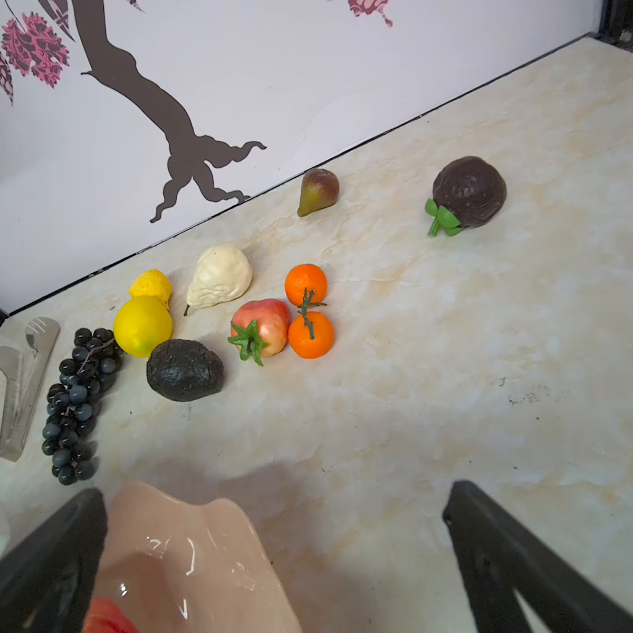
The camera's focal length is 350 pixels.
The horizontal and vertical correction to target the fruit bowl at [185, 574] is 6.0cm left and 18.5cm down.
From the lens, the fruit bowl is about 24.8cm away.
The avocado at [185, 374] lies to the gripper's left.
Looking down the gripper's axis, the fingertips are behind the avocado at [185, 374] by 21.6cm.
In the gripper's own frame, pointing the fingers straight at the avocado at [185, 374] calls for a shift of 8.3cm left and 12.7cm down.
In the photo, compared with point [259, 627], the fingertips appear higher.
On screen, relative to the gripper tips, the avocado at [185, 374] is higher.
